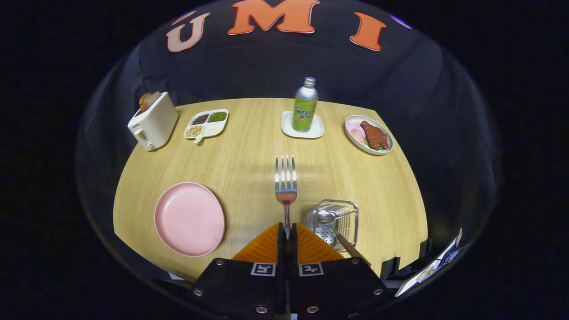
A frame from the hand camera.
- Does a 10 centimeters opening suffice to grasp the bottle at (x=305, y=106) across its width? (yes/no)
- Yes.
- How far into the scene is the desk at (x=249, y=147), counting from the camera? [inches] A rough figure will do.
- Around 16 inches.
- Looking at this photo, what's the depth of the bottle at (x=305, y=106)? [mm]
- Estimated at 355 millimeters.
